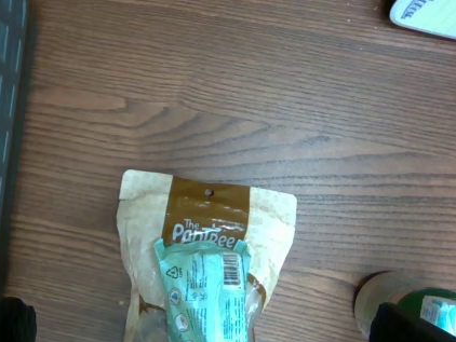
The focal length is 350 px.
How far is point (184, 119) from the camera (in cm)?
31.6
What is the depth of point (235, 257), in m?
0.276
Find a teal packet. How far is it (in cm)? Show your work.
Location: (203, 269)
Endpoints: (166, 315), (245, 312)
Size in pixels = sqrt((245 - 166)^2 + (315 - 312)^2) = 79 px
Real size ≈ 6.0 cm
Depth = focal length * real size / size in pixels = 350 * 6.0 / 79 = 26.6 cm
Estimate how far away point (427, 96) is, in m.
0.313
